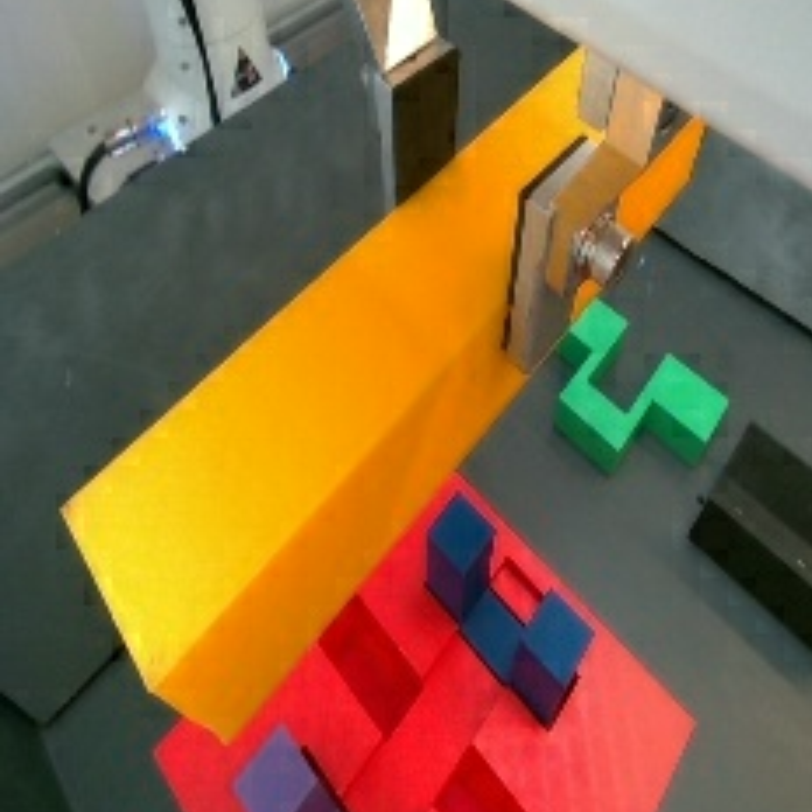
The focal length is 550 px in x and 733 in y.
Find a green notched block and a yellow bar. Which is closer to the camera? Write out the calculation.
Green notched block: at (677, 404), depth ≈ 46.6 cm
Yellow bar: at (218, 544), depth ≈ 11.5 cm
Compare the depths: 11.5 < 46.6
Answer: yellow bar
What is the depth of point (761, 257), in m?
0.557
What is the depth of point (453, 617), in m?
0.355
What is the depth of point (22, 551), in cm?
36.2
